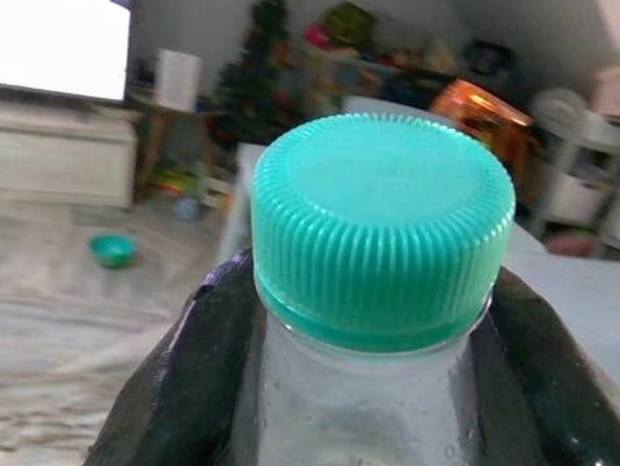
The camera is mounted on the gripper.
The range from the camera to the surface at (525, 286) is 7.4 centimeters.
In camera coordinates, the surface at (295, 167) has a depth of 6.8 centimeters.
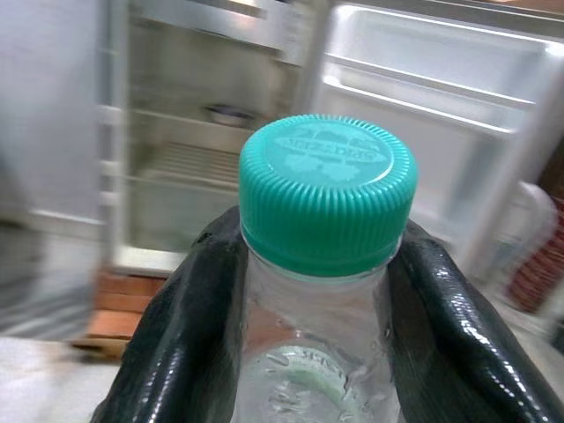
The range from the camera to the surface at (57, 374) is 89.3 centimeters.
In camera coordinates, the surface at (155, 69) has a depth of 101.7 centimeters.
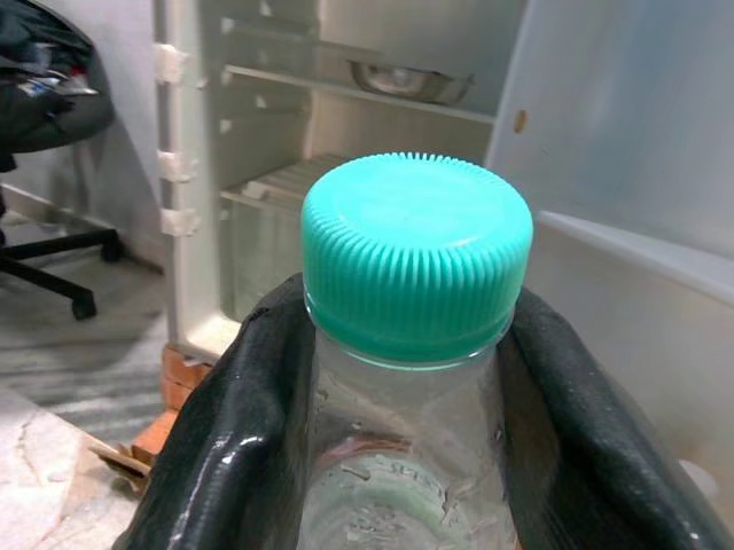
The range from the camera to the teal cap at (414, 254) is 5.9 centimeters.
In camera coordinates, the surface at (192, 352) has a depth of 71.7 centimeters.
